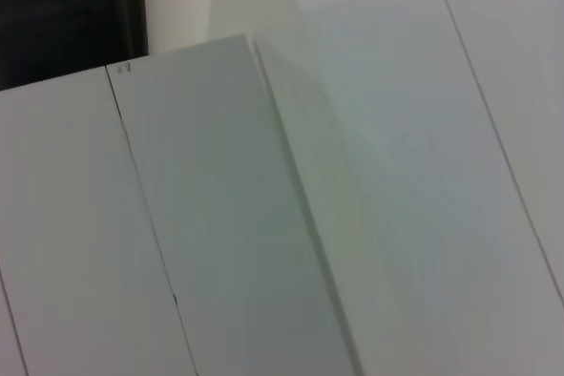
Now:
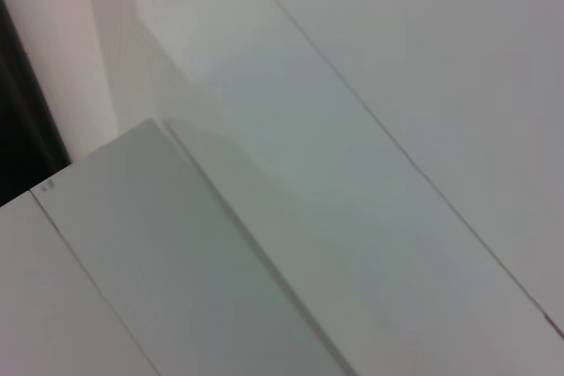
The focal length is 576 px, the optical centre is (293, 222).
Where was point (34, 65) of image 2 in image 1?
out of view
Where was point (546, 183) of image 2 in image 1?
out of view
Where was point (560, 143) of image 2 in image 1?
out of view
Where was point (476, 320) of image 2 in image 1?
[509, 344]
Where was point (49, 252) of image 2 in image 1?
[106, 132]
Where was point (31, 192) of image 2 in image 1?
[106, 68]
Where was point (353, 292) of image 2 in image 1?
[386, 273]
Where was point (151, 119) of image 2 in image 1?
[243, 35]
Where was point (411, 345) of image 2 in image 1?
[428, 345]
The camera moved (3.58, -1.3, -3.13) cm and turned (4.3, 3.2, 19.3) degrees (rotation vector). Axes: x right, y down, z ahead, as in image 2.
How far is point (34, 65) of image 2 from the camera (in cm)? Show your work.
Same point in image 1: out of view, so can't triangulate
Depth ≈ 256.4 cm
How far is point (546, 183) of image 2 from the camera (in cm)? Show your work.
Same point in image 1: out of view, so can't triangulate
Depth ≈ 56.1 cm
